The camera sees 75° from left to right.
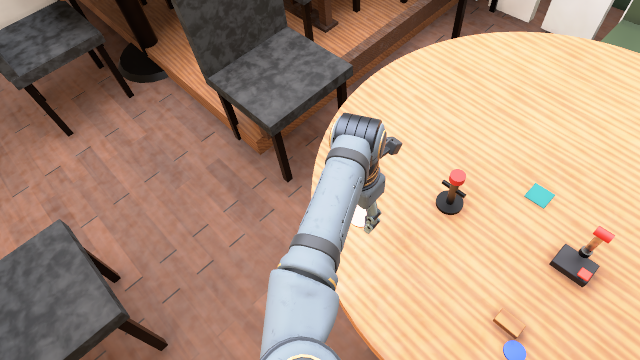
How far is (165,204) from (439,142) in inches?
55.86

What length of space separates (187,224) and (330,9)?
57.94 inches

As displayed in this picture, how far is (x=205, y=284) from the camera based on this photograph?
1.80 meters

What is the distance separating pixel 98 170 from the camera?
7.256 feet

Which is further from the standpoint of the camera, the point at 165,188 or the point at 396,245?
the point at 165,188

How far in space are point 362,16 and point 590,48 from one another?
1.49 metres

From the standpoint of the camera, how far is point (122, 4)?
2.34 metres

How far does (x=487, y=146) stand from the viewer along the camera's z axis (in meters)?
1.16

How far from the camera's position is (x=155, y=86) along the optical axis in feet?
8.35

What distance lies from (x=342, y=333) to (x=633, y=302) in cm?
99.9

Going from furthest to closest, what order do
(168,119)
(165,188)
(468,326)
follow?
(168,119), (165,188), (468,326)

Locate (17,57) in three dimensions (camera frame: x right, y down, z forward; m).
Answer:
(-1.515, -0.613, 2.084)

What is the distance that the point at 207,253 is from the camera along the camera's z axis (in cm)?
187.8

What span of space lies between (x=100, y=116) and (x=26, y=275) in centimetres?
129.2

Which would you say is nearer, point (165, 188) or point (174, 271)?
point (174, 271)

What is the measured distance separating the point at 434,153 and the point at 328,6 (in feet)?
5.21

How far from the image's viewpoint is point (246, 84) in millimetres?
1817

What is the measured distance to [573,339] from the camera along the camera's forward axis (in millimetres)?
865

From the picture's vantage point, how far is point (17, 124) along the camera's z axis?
2469 millimetres

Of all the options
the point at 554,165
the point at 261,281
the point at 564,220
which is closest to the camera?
the point at 564,220

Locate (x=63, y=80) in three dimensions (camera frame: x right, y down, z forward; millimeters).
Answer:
(-1638, -635, 2658)

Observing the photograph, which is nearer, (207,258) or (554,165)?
(554,165)

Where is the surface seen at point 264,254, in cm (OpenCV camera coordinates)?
(-24.7, 33.1, 184.9)
